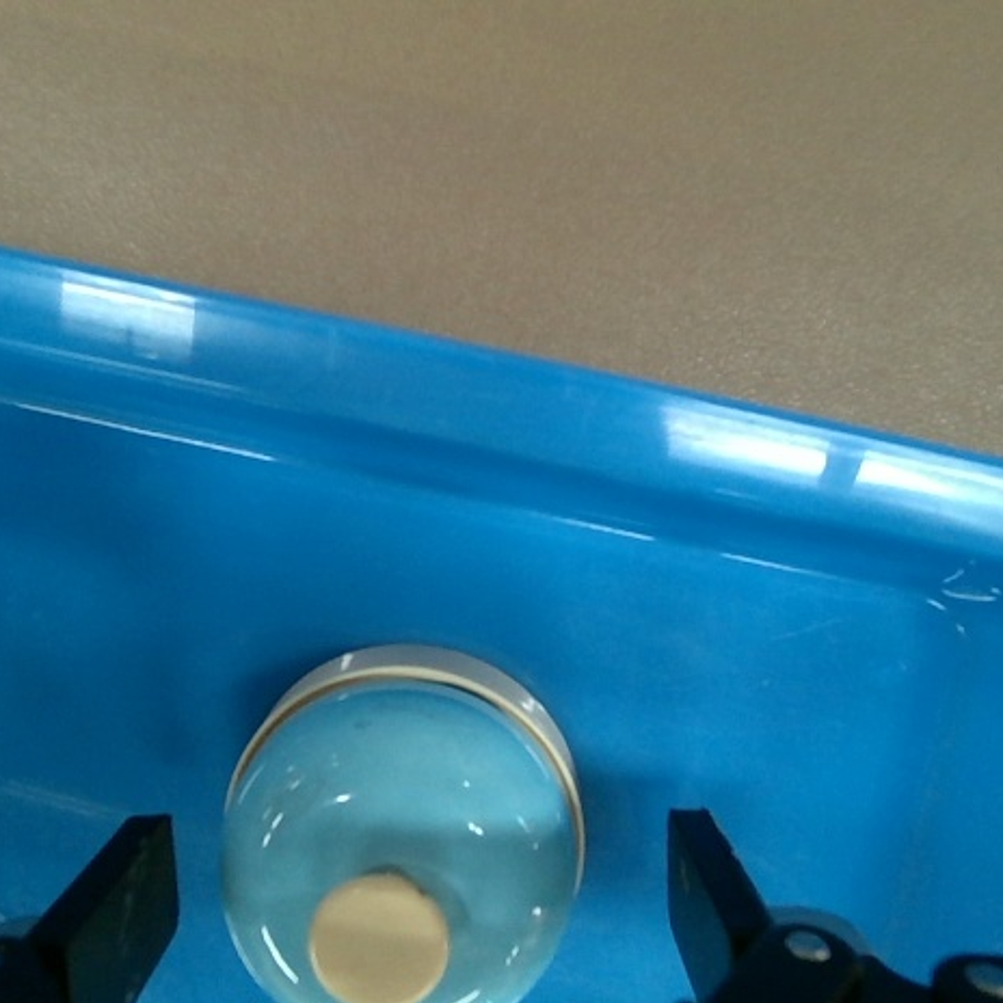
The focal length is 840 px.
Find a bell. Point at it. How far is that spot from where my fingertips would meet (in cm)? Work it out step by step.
Where the fingertips would meet: pixel (421, 826), depth ≈ 16.4 cm
Bell: pixel (403, 837), depth ≈ 12.3 cm
Ahead = object depth - fingertip depth = 12.3 - 16.4 = -4.1 cm
Right of the fingertips ≈ 0.0 cm
Down from the fingertips ≈ -1.3 cm
Total distance = sqrt(ahead^2 + right^2 + down^2) = sqrt((-4.1)^2 + 0.0^2 + (-1.3)^2) = 4.3 cm
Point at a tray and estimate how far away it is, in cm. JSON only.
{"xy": [429, 433], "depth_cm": 12.1}
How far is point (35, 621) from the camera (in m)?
0.157
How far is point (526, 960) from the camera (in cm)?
12.9
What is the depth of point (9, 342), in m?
0.121
